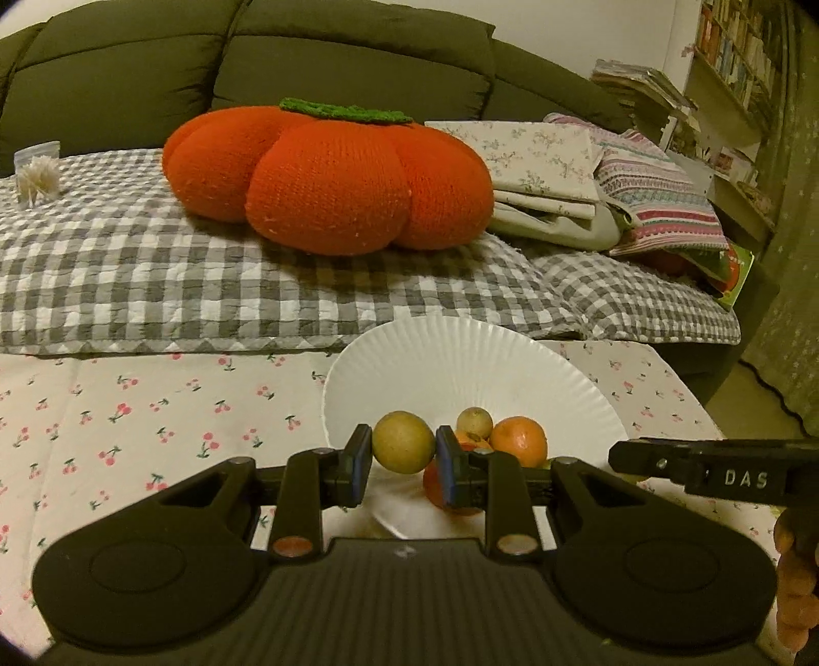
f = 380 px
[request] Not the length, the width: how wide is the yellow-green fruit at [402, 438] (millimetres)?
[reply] ~25 millimetres
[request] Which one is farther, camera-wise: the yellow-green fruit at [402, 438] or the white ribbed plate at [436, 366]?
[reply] the white ribbed plate
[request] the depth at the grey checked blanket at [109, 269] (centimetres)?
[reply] ~23.4 centimetres
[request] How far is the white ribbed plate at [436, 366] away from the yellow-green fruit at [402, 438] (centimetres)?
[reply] ~15.1 centimetres
